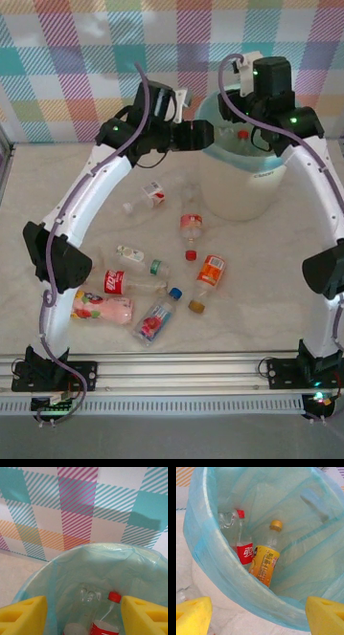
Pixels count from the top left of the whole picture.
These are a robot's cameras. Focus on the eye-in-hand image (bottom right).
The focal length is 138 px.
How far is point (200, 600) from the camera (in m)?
0.082
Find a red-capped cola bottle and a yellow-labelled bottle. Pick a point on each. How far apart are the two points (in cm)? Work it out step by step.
Red-capped cola bottle: at (241, 542), depth ~ 32.3 cm
Yellow-labelled bottle: at (265, 563), depth ~ 30.5 cm
Offset across the image ~ 7.2 cm
Depth offset = 32.3 - 30.5 = 1.8 cm
Distance = sqrt(offset across the image**2 + depth offset**2) = sqrt(7.2**2 + 1.8**2) = 7.4 cm
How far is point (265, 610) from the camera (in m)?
0.117
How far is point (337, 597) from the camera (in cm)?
19.1
